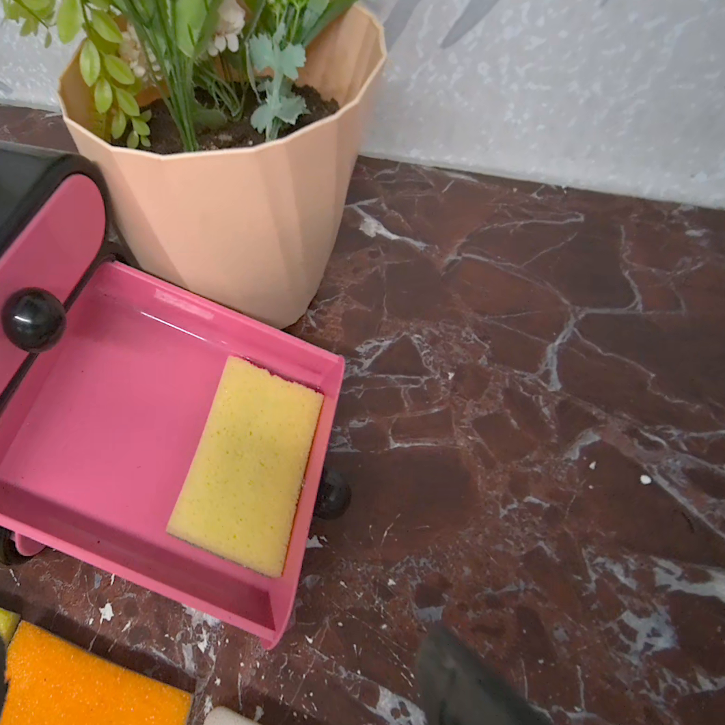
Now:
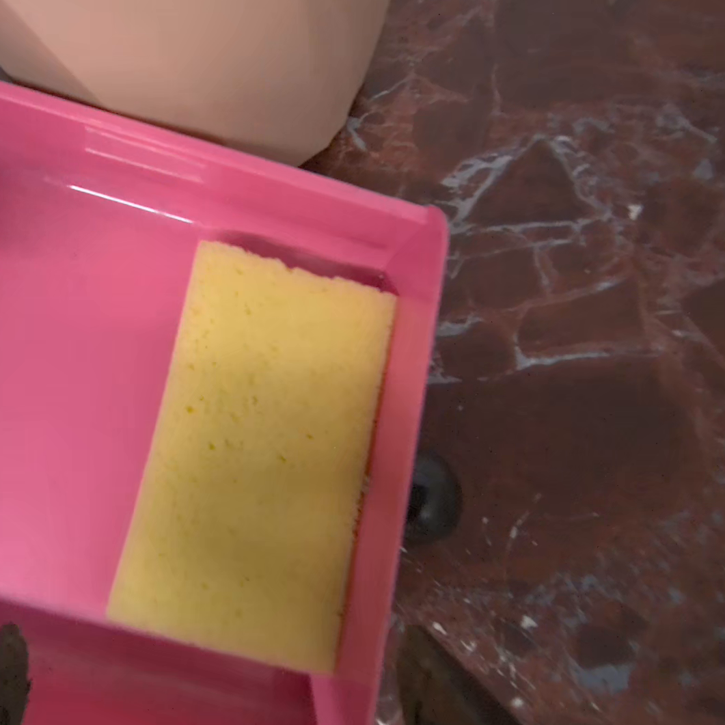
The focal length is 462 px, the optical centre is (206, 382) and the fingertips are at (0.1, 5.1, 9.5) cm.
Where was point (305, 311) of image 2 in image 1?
[278, 395]
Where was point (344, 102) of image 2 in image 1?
[304, 302]
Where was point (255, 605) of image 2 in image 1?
[243, 533]
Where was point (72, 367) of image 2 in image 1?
[156, 409]
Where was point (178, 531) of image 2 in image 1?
[207, 490]
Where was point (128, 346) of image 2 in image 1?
[186, 403]
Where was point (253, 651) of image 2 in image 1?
[241, 556]
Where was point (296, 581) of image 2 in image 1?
[265, 525]
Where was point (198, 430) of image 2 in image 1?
[221, 443]
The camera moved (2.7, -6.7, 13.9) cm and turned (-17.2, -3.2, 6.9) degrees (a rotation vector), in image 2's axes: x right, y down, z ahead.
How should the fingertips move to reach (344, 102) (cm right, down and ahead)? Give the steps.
Match in image 1: (304, 302)
Lens distortion: small, but non-square pixels can throw off triangulation
Estimated depth ≈ 20.0 cm
Right of the camera ≈ 6.0 cm
Down from the camera ≈ -11.3 cm
Offset = (right, down, depth) - fingertips = (6.0, -11.3, 20.0) - (0.1, 5.1, 9.5) = (5.9, -16.4, 10.5) cm
If I closed now, would that point be between the fingertips? no
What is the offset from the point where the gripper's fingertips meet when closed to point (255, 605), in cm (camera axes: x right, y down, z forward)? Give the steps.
Match in image 1: (243, 533)
Lens distortion: small
Without the rotation = (243, 533) rotated by (17.2, 3.2, -6.9) degrees = (276, 383)
Disparity in y = 383 - 605 = -222 px
Pixels from centre = 383 - 382 = 1 px
Depth = (focal length * move down - pixels from centre * move ahead) / disparity = (462 * (-6.7) - 1 * 13.9) / (-222) = (-3095.4 - 13.9) / (-222) = -3109.3 / (-222) = 14.0 cm
Right of the camera ≈ 1.5 cm
Down from the camera ≈ 6.3 cm
Offset = (right, down, depth) - fingertips = (1.5, 6.3, 14.0) - (0.1, 5.1, 9.5) = (1.4, 1.2, 4.5) cm
If I closed now, would that point be between the fingertips? no
